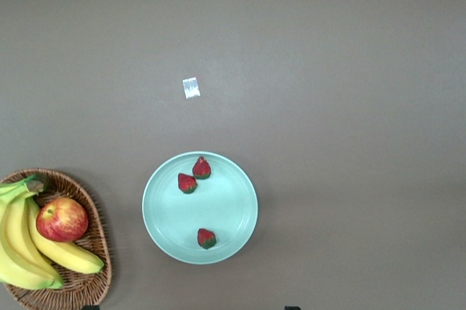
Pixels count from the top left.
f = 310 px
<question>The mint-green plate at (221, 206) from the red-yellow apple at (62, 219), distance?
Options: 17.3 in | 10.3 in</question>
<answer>10.3 in</answer>
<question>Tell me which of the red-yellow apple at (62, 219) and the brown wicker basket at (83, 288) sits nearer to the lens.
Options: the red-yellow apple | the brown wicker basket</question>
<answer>the red-yellow apple</answer>
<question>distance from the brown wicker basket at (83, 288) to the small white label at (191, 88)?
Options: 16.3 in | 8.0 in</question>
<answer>16.3 in</answer>
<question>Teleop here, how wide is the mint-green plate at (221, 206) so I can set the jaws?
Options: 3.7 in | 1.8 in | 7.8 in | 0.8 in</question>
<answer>7.8 in</answer>
